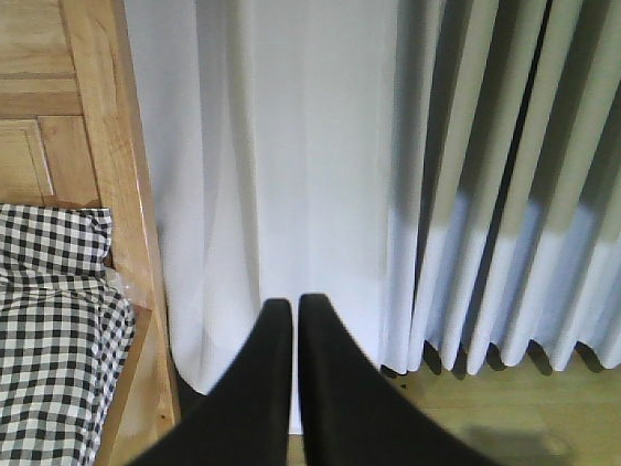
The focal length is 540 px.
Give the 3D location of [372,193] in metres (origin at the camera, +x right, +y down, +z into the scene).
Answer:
(0.106, -0.067, 0.939)

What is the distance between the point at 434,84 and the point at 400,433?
0.97 meters

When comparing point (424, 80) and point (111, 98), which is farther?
point (424, 80)

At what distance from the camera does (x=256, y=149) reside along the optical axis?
0.84 m

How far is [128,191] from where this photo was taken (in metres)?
0.81

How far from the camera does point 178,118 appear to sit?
0.89 meters

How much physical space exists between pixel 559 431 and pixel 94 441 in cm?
100.8

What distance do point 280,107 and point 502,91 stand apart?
0.41 m

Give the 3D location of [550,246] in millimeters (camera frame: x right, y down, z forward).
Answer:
(502, 28, 1172)

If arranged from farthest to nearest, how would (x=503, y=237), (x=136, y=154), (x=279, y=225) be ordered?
(x=503, y=237) → (x=279, y=225) → (x=136, y=154)

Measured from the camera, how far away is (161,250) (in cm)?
94.4

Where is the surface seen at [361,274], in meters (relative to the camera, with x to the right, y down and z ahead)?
(0.093, 0.075, 1.009)

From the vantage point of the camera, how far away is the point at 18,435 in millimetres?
583

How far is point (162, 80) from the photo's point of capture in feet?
2.81

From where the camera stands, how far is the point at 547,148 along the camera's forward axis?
1.10 metres

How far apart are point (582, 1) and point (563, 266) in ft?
1.86

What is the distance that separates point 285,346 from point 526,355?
147.9cm

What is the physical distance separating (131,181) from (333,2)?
40.1 centimetres

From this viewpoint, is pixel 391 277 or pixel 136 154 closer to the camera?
pixel 136 154

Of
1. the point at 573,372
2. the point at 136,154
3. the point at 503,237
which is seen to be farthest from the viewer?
the point at 573,372

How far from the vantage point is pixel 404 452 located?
2.64 inches

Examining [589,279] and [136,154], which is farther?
[589,279]

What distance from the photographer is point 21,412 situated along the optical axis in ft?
1.98
